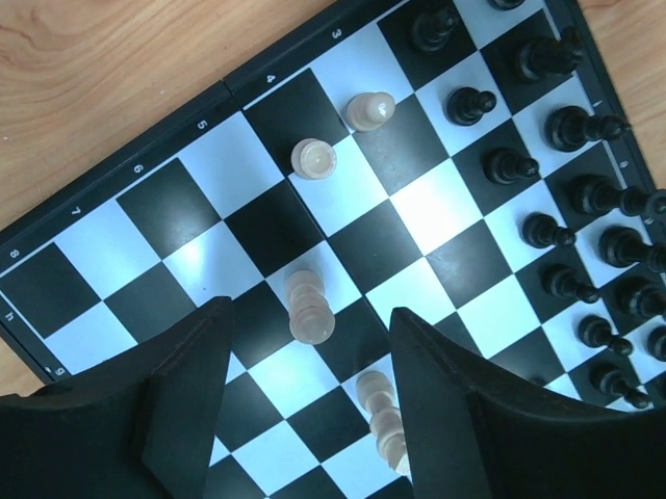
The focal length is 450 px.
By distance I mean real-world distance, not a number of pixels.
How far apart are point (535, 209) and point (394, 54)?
3.67 inches

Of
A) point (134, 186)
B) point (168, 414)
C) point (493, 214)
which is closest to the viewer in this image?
point (168, 414)

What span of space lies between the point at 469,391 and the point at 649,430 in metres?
0.038

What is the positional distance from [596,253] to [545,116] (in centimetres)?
7.0

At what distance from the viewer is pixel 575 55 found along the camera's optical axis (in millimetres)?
164

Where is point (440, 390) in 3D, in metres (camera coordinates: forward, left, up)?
(0.086, -0.020, -0.027)

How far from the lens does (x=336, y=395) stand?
0.214 metres

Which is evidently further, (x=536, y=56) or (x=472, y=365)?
(x=536, y=56)

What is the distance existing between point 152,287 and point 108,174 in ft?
0.165

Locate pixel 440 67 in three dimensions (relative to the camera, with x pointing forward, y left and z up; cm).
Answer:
(18.8, -4.4, 7.5)

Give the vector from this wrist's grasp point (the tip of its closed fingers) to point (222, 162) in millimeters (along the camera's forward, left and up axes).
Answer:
(34, 38, 56)

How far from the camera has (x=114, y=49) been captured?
18.3cm

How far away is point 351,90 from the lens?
185 mm

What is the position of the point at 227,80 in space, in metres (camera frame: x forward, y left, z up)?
(0.178, 0.042, 0.068)

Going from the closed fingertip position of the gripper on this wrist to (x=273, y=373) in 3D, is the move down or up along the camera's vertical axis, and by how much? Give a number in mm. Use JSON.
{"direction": "down", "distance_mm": 38}

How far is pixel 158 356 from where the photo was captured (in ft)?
0.294

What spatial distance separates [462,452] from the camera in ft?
0.242

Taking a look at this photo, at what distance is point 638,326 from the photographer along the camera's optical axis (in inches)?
9.03

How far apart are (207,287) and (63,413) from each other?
14.9cm

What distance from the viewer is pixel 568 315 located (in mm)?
222

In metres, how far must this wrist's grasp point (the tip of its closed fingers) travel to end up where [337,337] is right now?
0.063

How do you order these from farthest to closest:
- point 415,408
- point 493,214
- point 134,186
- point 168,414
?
1. point 493,214
2. point 134,186
3. point 415,408
4. point 168,414

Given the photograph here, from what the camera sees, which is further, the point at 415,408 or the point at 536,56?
the point at 536,56

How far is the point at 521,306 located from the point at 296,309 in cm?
11.4

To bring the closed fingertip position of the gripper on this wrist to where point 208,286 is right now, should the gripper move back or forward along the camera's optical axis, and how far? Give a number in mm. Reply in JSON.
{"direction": "forward", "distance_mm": 45}

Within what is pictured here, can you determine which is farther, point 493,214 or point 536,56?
point 493,214

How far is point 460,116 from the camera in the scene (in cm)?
18.7
